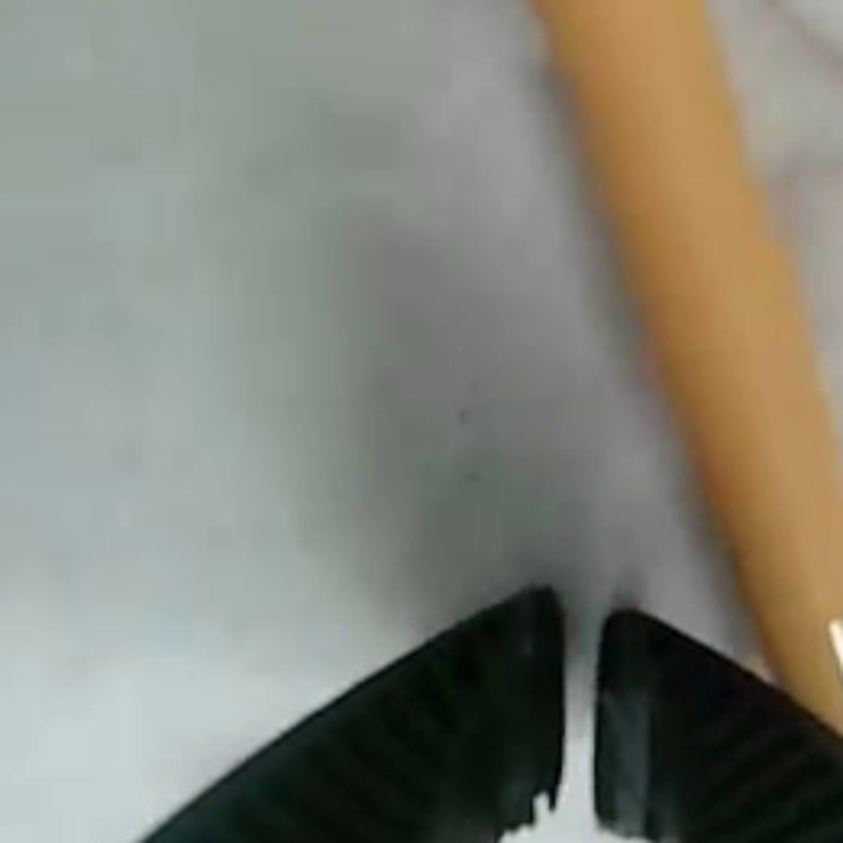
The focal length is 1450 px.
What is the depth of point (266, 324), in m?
0.123
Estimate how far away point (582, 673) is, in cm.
13.7
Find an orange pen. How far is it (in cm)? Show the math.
Location: (689, 305)
Edges: (635, 301), (785, 251)
Size in pixels = sqrt((785 - 635)^2 + (301 - 251)^2) = 158 px
Actual size ≈ 1.3 cm
Distance from the camera = focal length * actual size / size in pixels = 1450 * 1.3 / 158 = 11.9 cm
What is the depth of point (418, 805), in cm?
10.2
